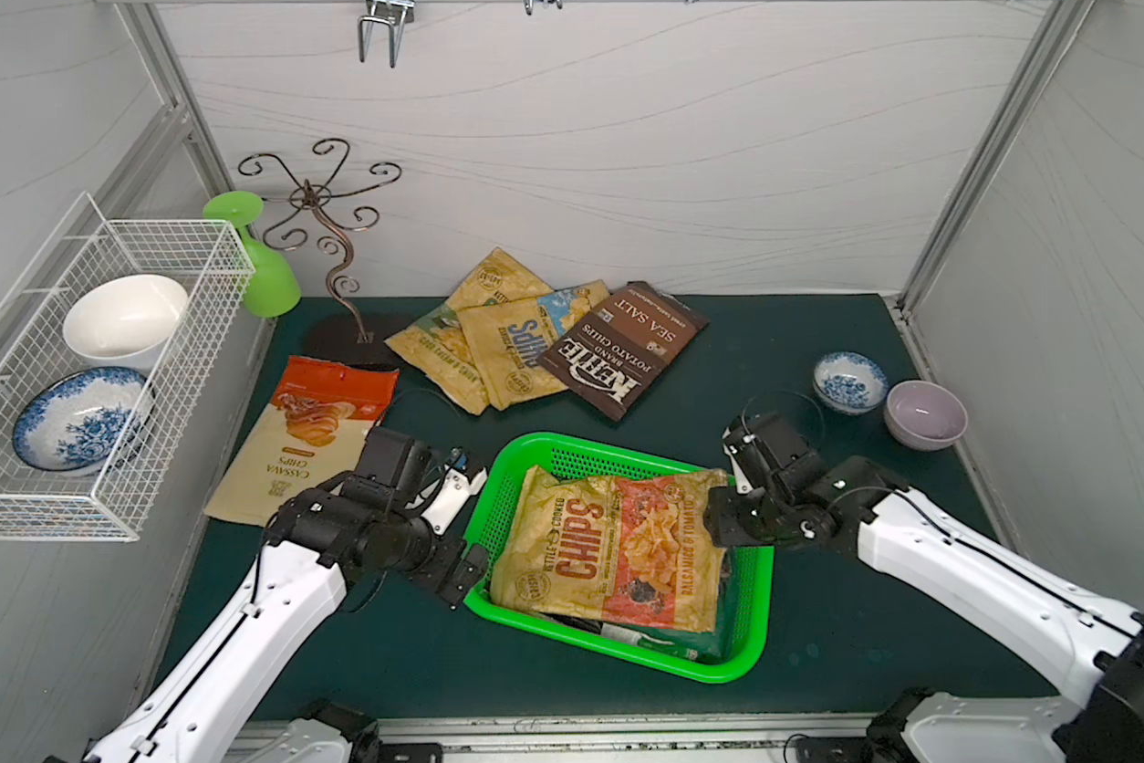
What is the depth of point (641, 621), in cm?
81.1
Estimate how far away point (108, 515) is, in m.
0.561
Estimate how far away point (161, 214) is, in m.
0.931
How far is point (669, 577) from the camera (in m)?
0.849
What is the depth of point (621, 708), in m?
0.801
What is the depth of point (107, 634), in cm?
80.9
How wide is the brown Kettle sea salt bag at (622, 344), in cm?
26.9
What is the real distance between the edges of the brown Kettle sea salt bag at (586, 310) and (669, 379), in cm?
19.3
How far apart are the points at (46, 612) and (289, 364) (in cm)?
50.2
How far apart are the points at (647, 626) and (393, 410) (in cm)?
52.6
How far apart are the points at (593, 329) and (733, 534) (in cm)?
51.4
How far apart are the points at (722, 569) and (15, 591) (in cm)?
77.7
